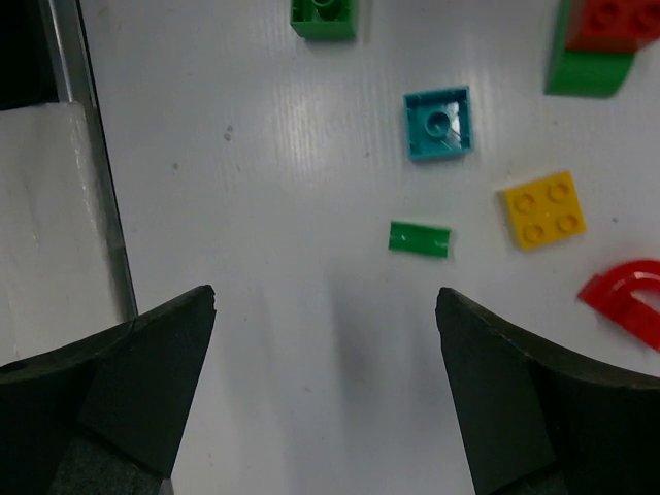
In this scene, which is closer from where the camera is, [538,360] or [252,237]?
[538,360]

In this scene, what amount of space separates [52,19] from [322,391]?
0.930 ft

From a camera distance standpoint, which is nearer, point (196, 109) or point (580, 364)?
point (580, 364)

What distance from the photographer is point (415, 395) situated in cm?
24.4

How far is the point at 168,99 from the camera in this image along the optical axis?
244 mm

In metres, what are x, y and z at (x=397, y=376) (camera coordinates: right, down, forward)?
(0.036, 0.079, 0.244)

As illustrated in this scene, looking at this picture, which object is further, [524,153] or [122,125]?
[122,125]

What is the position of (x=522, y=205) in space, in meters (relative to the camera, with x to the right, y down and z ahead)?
(0.091, -0.020, 0.200)

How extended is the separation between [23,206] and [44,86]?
3.21 inches

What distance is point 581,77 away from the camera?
19.2cm

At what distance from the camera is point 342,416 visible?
0.835 ft

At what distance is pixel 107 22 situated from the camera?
0.799 feet

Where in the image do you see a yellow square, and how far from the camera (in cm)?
(541, 210), 19.9 cm

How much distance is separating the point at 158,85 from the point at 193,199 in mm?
72

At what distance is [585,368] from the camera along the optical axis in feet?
0.245

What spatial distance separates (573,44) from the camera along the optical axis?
0.590ft

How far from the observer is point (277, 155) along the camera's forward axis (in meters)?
0.237

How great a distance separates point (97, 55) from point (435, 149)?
0.704ft

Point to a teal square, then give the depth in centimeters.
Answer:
(438, 123), 20.2 centimeters
